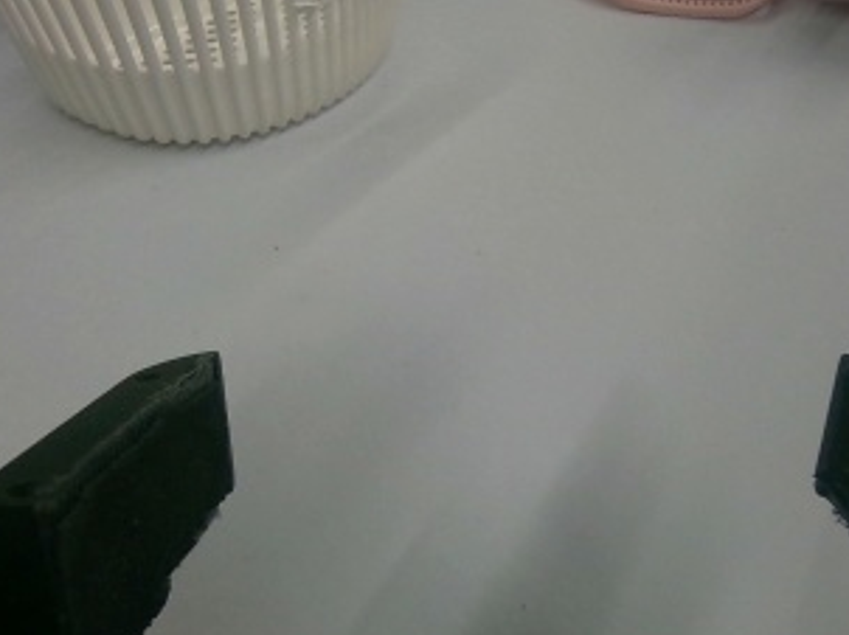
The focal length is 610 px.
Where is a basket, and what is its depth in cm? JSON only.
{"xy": [164, 68], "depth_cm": 19.5}
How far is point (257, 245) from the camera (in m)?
0.200
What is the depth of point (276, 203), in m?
0.213
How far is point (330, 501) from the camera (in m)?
0.150
